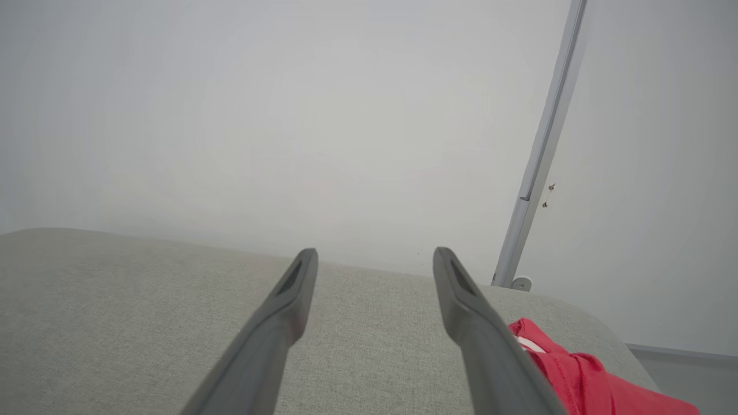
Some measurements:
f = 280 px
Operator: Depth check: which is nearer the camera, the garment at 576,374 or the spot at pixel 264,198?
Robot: The garment at 576,374, it seems.
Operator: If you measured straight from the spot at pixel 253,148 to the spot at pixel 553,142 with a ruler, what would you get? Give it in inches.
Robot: Just about 23 in.
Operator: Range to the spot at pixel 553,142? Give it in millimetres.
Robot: Somewhere near 527 mm.
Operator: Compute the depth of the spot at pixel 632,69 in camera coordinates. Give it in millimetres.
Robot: Estimated at 480 mm.
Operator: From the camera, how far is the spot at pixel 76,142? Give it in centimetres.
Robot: Looks like 60 cm.
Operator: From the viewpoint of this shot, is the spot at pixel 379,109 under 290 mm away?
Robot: No.
